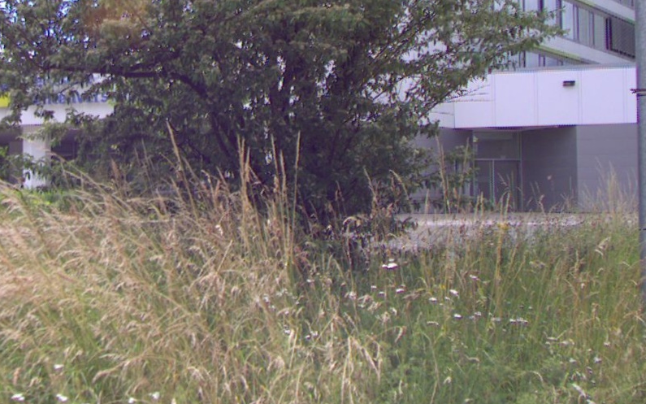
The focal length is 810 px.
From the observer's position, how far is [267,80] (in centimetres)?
723

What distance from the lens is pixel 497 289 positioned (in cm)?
675

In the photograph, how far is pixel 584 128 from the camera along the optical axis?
36.6 m

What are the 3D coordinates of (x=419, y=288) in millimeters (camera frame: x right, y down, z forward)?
(700, 634, 6568)

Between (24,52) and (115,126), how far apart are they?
1.98m

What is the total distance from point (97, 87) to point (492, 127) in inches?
1242

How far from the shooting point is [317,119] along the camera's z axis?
7419mm

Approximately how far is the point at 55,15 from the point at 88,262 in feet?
9.46

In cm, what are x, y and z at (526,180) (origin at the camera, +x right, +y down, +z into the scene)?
(880, -98, 3955)

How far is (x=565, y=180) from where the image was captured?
123 feet

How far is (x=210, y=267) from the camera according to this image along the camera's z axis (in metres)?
4.95

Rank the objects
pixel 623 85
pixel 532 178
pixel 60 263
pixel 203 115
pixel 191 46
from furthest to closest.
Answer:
pixel 532 178
pixel 623 85
pixel 203 115
pixel 191 46
pixel 60 263

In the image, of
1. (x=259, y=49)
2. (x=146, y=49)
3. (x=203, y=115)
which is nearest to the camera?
(x=146, y=49)

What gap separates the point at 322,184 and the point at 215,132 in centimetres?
159

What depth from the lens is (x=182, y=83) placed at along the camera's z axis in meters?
8.04

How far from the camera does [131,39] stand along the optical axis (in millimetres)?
6309

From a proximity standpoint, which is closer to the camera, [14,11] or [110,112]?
[14,11]

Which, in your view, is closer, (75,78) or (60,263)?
(60,263)

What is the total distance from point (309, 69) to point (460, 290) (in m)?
2.78

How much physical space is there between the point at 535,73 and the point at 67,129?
98.1 ft

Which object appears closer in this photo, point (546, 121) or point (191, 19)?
point (191, 19)

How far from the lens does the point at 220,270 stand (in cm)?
540

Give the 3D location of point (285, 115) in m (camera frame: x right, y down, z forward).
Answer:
(-0.37, -0.78, 7.73)
